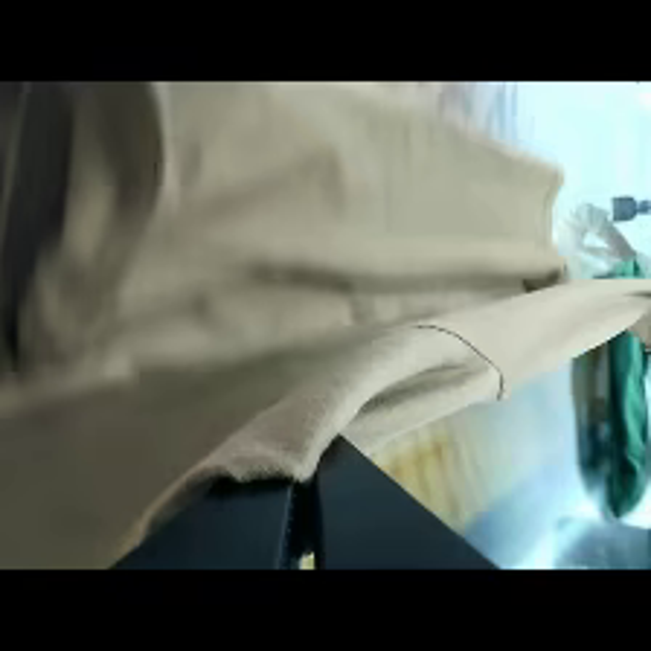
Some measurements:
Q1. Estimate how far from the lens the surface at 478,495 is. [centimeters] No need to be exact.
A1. approx. 67 cm

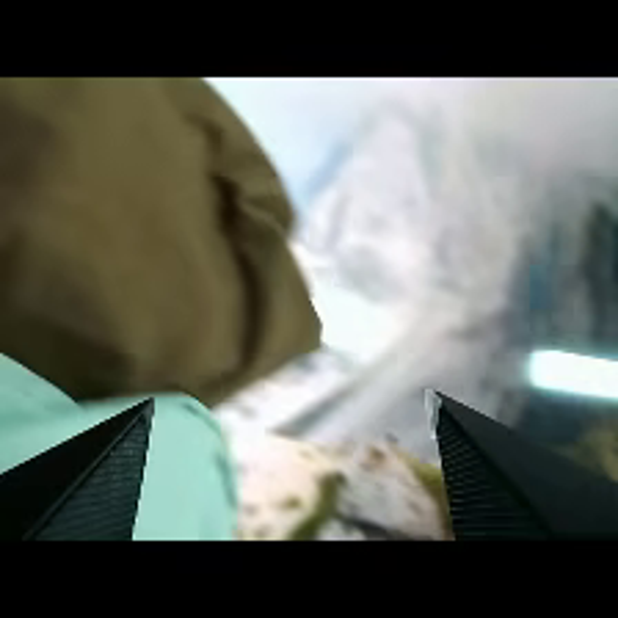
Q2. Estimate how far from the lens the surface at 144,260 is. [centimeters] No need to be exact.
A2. approx. 36 cm

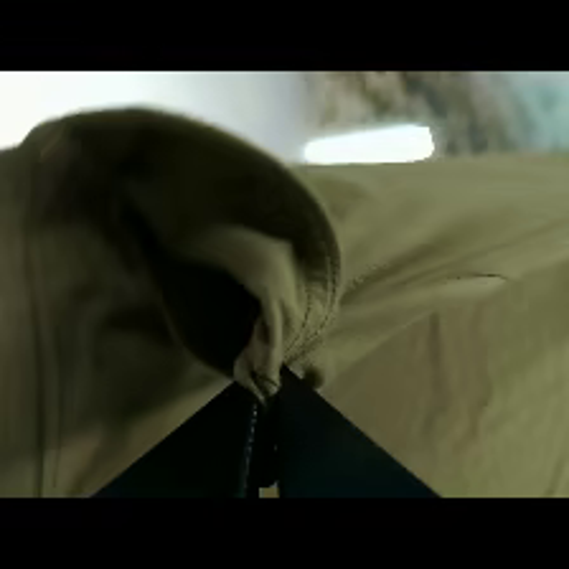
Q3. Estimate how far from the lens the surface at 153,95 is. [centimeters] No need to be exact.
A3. approx. 32 cm

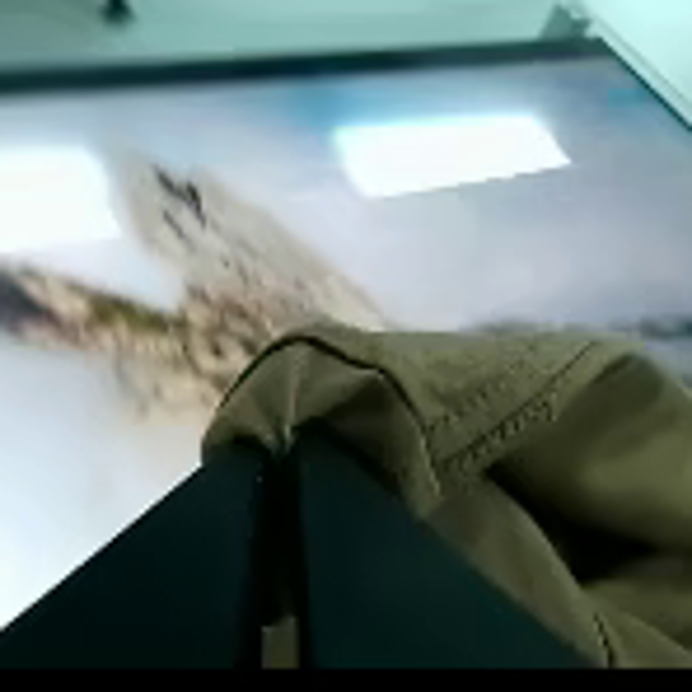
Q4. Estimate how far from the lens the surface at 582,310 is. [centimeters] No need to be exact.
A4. approx. 106 cm

